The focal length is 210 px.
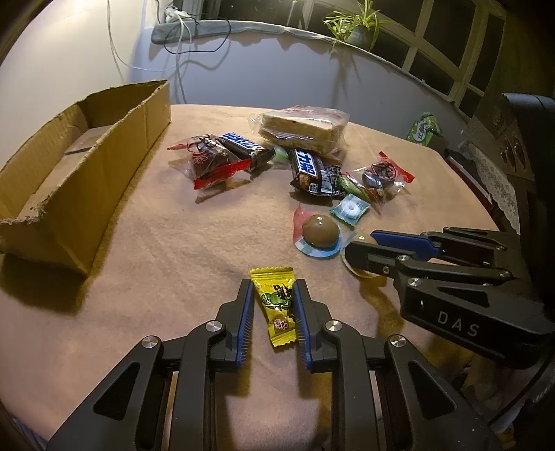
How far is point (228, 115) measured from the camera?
0.281 metres

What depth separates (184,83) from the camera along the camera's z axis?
544 mm

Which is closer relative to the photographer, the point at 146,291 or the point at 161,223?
the point at 146,291

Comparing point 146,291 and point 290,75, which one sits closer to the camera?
point 146,291

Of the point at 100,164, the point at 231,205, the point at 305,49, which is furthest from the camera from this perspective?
the point at 305,49

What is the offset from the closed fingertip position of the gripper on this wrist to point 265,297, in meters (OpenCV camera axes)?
(-0.004, 0.003, -0.016)

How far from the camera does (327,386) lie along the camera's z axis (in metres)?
0.092

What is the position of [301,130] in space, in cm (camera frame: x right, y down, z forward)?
(2.9, -10.2, 20.0)

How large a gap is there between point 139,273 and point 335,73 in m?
0.804

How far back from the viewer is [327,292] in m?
0.131

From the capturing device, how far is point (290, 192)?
19.2 centimetres

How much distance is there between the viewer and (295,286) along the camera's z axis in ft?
0.377

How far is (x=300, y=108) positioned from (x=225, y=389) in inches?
12.16

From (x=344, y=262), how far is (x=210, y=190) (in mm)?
122

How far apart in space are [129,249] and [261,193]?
0.383 feet

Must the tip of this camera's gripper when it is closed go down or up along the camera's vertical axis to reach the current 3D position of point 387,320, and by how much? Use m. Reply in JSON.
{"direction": "down", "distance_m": 0.027}

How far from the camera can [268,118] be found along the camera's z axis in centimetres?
20.7

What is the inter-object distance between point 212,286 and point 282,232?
6.4 cm

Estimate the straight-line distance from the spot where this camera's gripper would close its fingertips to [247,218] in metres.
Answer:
0.056

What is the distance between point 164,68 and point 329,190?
2.328 feet

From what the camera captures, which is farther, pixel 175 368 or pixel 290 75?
pixel 290 75

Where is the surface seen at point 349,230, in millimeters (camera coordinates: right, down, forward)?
(64, 0, 172)

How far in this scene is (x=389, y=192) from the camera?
21.8 cm

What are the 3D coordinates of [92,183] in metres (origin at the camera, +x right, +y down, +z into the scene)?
(-0.114, -0.030, 0.096)

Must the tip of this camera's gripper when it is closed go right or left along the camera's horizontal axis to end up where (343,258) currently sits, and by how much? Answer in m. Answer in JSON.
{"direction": "right", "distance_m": 0.051}

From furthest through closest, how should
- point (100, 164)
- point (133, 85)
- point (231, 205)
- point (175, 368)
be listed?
point (133, 85) > point (231, 205) > point (100, 164) > point (175, 368)

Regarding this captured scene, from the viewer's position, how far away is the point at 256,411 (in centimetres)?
7.8
